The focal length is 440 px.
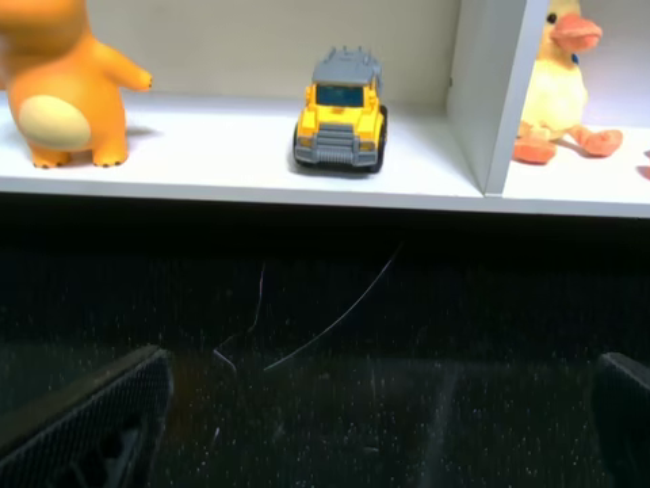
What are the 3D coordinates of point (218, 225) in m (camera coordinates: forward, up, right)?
(0.441, 0.018, -0.104)

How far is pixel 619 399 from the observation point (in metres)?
0.083

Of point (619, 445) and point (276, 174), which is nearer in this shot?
point (619, 445)

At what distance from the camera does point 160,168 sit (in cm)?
31.9

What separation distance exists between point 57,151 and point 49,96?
0.040 meters

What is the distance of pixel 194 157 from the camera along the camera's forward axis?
1.091ft

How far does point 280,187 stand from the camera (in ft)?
0.969

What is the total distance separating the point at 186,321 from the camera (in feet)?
1.072

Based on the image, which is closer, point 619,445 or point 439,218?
point 619,445

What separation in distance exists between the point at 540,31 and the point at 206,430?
293mm

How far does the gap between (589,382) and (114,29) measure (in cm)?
51.1

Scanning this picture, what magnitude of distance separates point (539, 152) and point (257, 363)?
26.0 centimetres

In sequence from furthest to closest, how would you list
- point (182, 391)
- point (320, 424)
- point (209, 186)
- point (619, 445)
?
point (209, 186), point (182, 391), point (320, 424), point (619, 445)

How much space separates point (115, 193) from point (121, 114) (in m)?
0.062

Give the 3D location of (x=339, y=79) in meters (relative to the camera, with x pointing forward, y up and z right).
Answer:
(0.312, 0.117, 0.011)

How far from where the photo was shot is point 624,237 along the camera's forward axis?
421mm

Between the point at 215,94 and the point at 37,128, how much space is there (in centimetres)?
20.3

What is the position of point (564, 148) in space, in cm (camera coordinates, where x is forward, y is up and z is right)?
(35.8, 8.1, 20.3)

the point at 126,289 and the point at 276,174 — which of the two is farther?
the point at 126,289

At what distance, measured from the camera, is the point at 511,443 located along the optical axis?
0.793ft

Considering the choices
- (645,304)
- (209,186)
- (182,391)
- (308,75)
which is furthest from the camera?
(308,75)

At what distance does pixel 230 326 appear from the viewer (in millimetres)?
324

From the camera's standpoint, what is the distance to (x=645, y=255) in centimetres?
39.5
